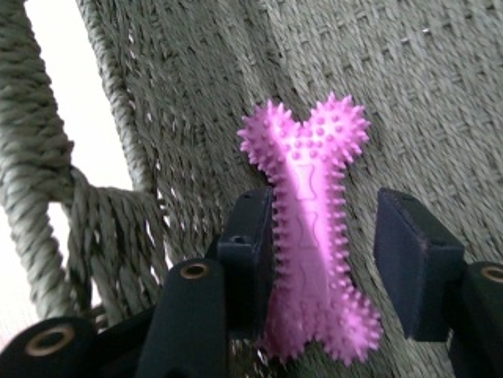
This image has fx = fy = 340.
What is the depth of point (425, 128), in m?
0.167
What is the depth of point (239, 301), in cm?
7.3
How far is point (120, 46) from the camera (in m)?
0.131
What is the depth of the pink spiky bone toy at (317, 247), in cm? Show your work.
Real span: about 9.7 cm
Opposite edges: (302, 122), (331, 357)
Span in pixels = sqrt((331 - 302)^2 + (357 - 122)^2) = 237 px
Depth = focal length * real span / span in pixels = 340 * 9.7 / 237 = 13.9 cm
